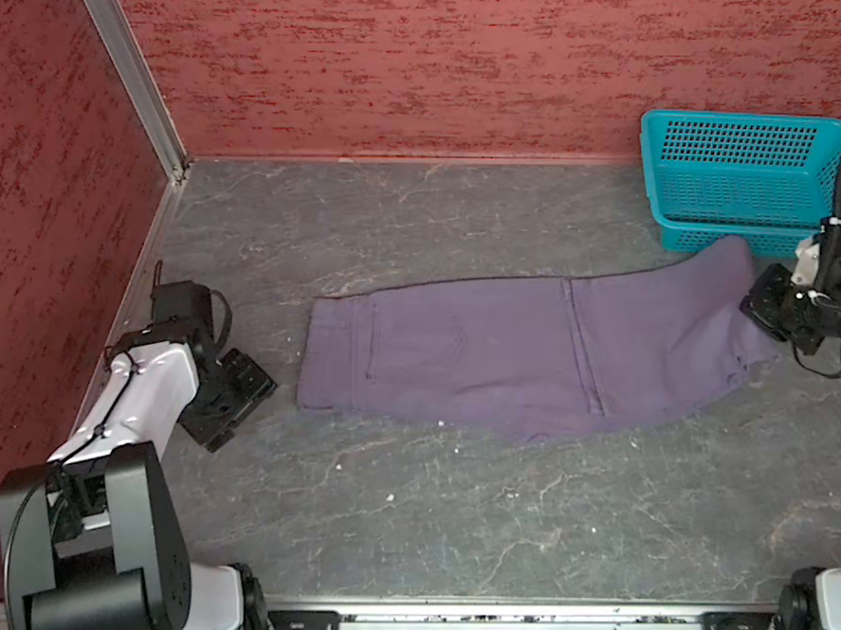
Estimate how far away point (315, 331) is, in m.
0.984
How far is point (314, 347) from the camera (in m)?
0.976
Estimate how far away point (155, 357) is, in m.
0.601
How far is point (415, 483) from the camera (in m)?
0.877
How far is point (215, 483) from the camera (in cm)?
87.7
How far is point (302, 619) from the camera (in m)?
0.770
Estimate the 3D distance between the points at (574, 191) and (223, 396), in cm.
68.3
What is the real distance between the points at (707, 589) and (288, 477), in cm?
52.7
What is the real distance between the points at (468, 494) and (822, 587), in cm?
40.0
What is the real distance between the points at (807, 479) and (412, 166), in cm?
78.1
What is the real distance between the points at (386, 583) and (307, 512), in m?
0.132
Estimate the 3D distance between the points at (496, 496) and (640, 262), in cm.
44.4
